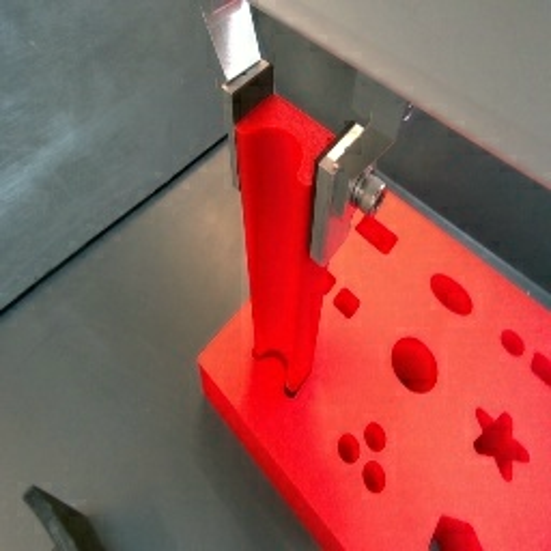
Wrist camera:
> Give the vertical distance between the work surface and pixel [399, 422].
49 mm.
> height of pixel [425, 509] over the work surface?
50 mm.
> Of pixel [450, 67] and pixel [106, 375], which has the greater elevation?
Pixel [450, 67].
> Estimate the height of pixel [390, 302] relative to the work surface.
48 mm.
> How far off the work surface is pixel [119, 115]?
48 mm.
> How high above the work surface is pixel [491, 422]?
46 mm.
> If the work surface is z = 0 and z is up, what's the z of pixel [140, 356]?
0 mm.
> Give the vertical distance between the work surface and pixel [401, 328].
48 mm.
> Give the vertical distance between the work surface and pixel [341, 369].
48 mm.
